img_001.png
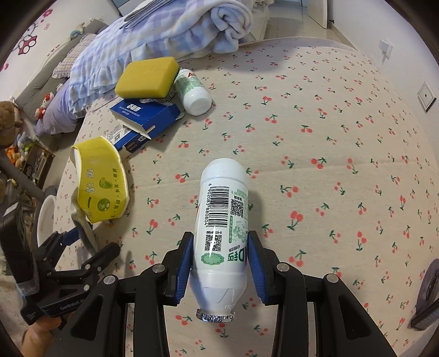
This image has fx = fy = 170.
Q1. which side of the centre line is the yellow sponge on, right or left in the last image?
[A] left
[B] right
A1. [A]

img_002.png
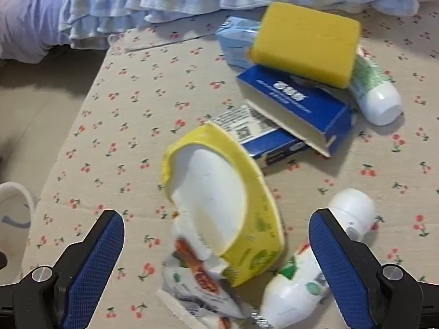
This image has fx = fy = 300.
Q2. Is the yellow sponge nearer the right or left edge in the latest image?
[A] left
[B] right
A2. [B]

